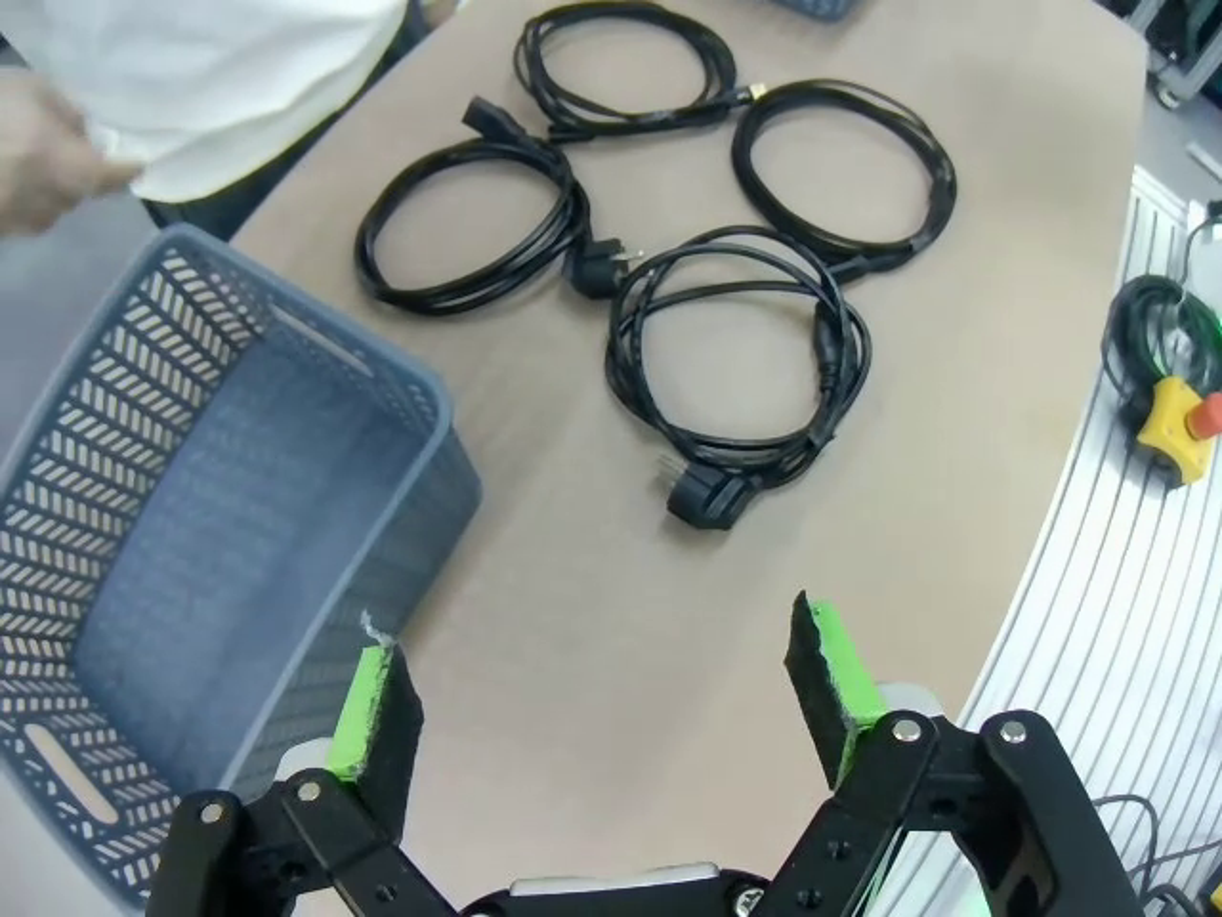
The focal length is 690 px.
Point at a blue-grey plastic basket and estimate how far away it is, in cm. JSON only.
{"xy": [243, 476], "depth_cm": 40.2}
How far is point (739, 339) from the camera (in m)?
0.423
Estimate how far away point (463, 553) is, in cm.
39.2
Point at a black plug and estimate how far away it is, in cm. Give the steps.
Position in the image: (711, 497)
Opposite edges: (672, 489), (743, 507)
Apparent size = sqrt((743 - 672)**2 + (507 - 489)**2) = 73 px
True size ~ 4.0 cm
Distance from the camera = focal length * true size / apparent size = 690 * 4.0 / 73 = 37.8 cm
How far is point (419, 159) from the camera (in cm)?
44.9
